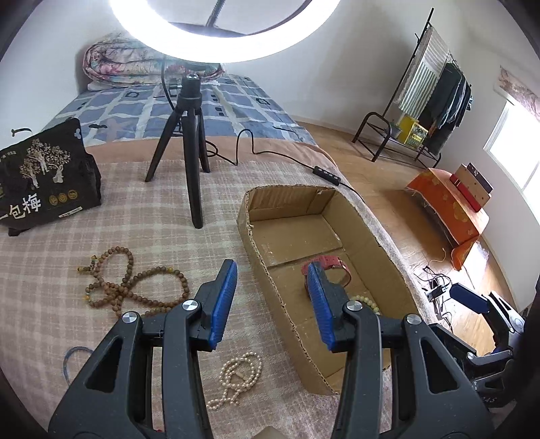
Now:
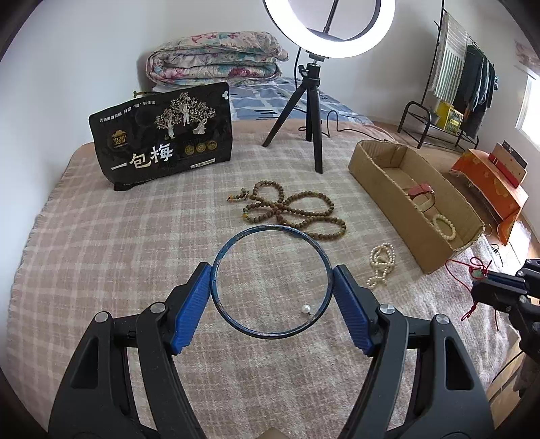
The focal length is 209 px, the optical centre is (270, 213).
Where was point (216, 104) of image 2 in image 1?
[71, 145]
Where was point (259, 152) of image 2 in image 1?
[132, 194]
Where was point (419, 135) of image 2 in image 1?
[376, 147]
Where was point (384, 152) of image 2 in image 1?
[296, 198]
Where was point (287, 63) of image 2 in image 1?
hidden
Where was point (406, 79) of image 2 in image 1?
[371, 88]
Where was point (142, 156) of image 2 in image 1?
[17, 208]
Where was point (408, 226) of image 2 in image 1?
[286, 338]
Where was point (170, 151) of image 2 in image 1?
[38, 201]
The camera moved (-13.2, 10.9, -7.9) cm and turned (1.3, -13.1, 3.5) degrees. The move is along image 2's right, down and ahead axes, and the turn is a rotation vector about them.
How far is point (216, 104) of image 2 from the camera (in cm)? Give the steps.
Match in image 1: (71, 145)
Lens distortion: too large to triangulate
Estimated depth ~ 29.6 cm
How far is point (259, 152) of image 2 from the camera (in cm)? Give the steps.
Match in image 1: (132, 194)
Lens distortion: too large to triangulate
Estimated depth ~ 40.5 cm
